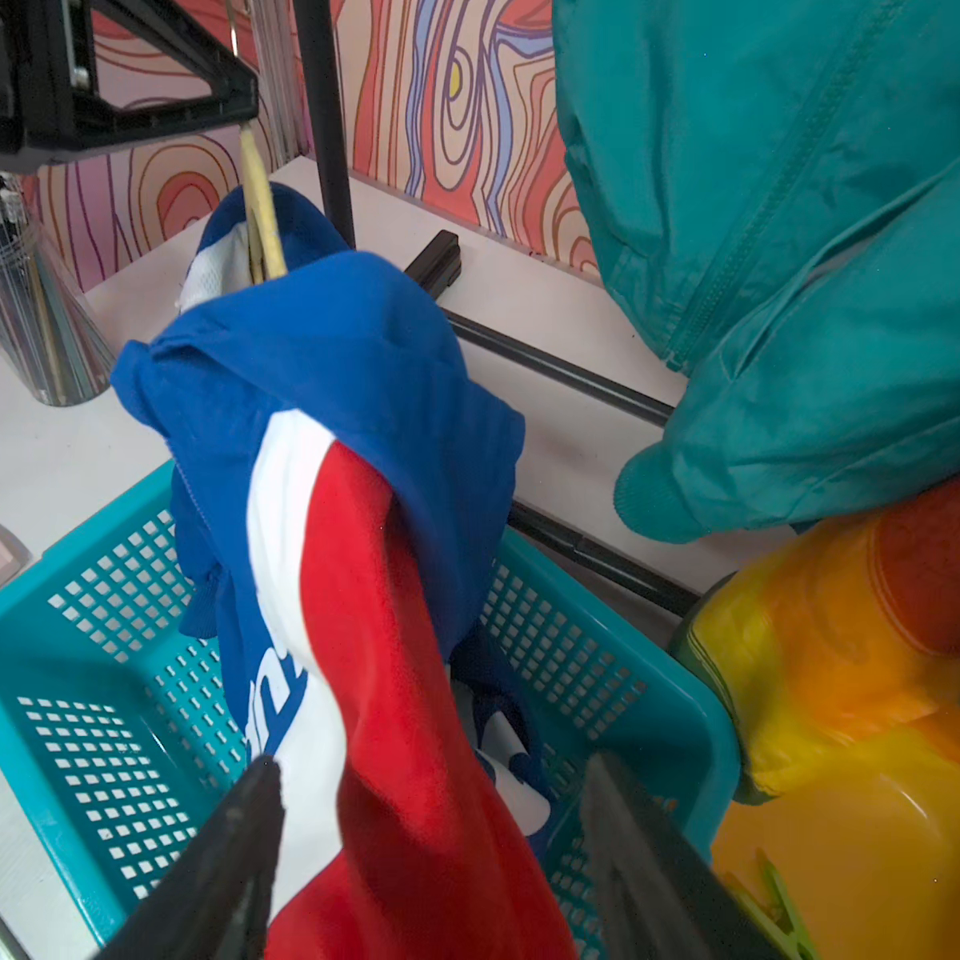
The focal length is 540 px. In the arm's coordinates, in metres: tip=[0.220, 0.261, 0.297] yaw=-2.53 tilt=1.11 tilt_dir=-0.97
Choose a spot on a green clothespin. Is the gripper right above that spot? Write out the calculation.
Green clothespin: at (791, 916)
Where the gripper would land: (419, 874)
Gap right in the picture: about 0.213 m
Gap up in the picture: about -0.016 m
Picture right, in the arm's axes = (cos(yaw), sin(yaw)) = (cos(-2.53), sin(-2.53)) = (-0.819, -0.574)
Picture up, in the arm's axes = (-sin(yaw), cos(yaw)) = (0.574, -0.819)
Move = gap right * picture right + gap up * picture up = 0.213 * (-0.819, -0.574) + (-0.016) * (0.574, -0.819) = (-0.184, -0.109) m
Goal = tip + move = (0.220, 0.261) + (-0.184, -0.109) = (0.036, 0.152) m
Distance to move = sqrt((-0.184)^2 + (-0.109)^2) = 0.214 m
Lined up (within 0.02 m)? 0.214 >= 0.02, so no
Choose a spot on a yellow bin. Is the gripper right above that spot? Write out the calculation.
Yellow bin: at (892, 874)
Where the gripper would land: (419, 874)
Gap right in the picture: about 0.288 m
Gap up in the picture: about 0.003 m
Picture right, in the arm's axes = (cos(yaw), sin(yaw)) = (cos(-2.53), sin(-2.53)) = (-0.819, -0.574)
Picture up, in the arm's axes = (-sin(yaw), cos(yaw)) = (0.574, -0.819)
Move = gap right * picture right + gap up * picture up = 0.288 * (-0.819, -0.574) + 0.003 * (0.574, -0.819) = (-0.234, -0.168) m
Goal = tip + move = (0.220, 0.261) + (-0.234, -0.168) = (-0.014, 0.093) m
Distance to move = sqrt((-0.234)^2 + (-0.168)^2) = 0.288 m
Lined up (within 0.02 m)? 0.288 >= 0.02, so no
